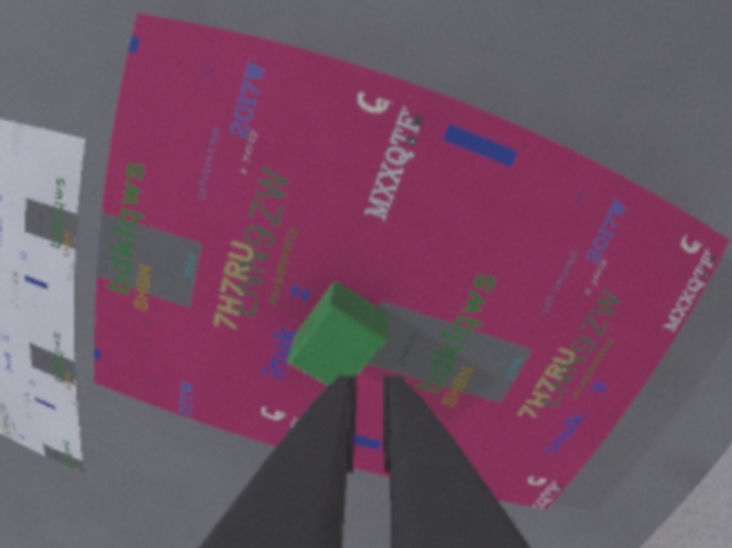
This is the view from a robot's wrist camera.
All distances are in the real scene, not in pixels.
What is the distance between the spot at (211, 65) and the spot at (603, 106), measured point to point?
A straight line from the spot at (211, 65) to the spot at (603, 106) would be 13.7 centimeters long.
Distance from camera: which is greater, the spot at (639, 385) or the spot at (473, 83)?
Between the spot at (639, 385) and the spot at (473, 83), the object deeper in the scene is the spot at (639, 385).
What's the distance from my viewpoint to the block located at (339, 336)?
The camera is separated from the block located at (339, 336) by 15.1 centimeters.
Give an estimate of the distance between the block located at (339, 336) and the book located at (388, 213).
distance from the block located at (339, 336) to the book located at (388, 213) is roughly 4.3 centimeters
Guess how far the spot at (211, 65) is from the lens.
From where the picture was taken, the spot at (211, 65) is about 13.6 centimeters away.
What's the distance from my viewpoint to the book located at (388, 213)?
The z-distance from the camera to the book located at (388, 213) is 15.5 centimeters.
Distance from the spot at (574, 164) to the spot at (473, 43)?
The vector from the spot at (473, 43) to the spot at (574, 164) has a length of 5.4 centimeters.
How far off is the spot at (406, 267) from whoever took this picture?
From the lens, the spot at (406, 267) is about 16.2 centimeters away.
